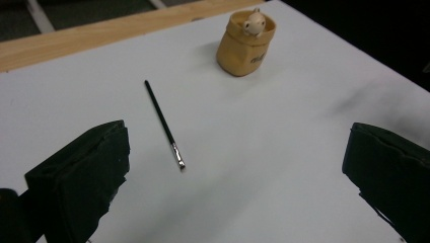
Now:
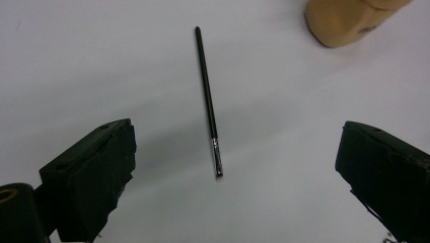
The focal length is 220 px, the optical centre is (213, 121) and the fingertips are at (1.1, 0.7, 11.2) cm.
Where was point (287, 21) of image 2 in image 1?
[206, 67]
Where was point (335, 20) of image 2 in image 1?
[234, 58]
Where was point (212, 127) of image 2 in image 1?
[169, 136]
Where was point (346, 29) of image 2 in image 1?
[242, 61]
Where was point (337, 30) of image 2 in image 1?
[237, 64]
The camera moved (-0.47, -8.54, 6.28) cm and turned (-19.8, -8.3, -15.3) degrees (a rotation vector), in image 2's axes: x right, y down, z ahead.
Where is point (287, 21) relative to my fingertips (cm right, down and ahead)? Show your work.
Same point in image 1: (206, 67)
Lens distortion: small
Corrected for the turn = (206, 67) rotated by (19.8, 8.3, 15.3) degrees = (268, -21)
Shift in y = -21 - 21 = -42 px
Pixels from centre = -21 - 121 = -142 px
Depth = (focal length × move down - pixels from centre × move ahead) / shift = (220 × (-8.54) - (-142) × 6.28) / (-42) = (-1878.8 - (-891.76)) / (-42) = -987.04 / (-42) = 23.5 cm
Right of the camera = (x - centre x) × depth / focal length = (287 - 213) × 23.5 / 220 = 7.9 cm
Down from the camera = (y - centre y) × depth / focal length = (21 - 121) × 23.5 / 220 = -10.7 cm
From the fingertips = (right, down, depth) - fingertips = (7.9, -10.7, 23.5) - (1.1, 0.7, 11.2) = (6.8, -11.4, 12.3) cm
Between the fingers? no
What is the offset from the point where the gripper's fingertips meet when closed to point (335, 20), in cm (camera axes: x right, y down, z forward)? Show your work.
Same point in image 1: (234, 58)
Lens distortion: small
Corrected for the turn = (234, 58) rotated by (19.8, 8.3, 15.3) degrees = (305, -26)
Shift in y = -26 - 20 = -46 px
Pixels from centre = -26 - 121 = -147 px
Depth = (focal length × move down - pixels from centre × move ahead) / shift = (220 × (-8.54) - (-147) × 6.28) / (-46) = (-1878.8 - (-923.16)) / (-46) = -955.64 / (-46) = 20.8 cm
Right of the camera = (x - centre x) × depth / focal length = (335 - 213) × 20.8 / 220 = 11.5 cm
Down from the camera = (y - centre y) × depth / focal length = (20 - 121) × 20.8 / 220 = -9.5 cm
From the fingertips = (right, down, depth) - fingertips = (11.5, -9.5, 20.8) - (1.1, 0.7, 11.2) = (10.4, -10.2, 9.6) cm
Between the fingers? no
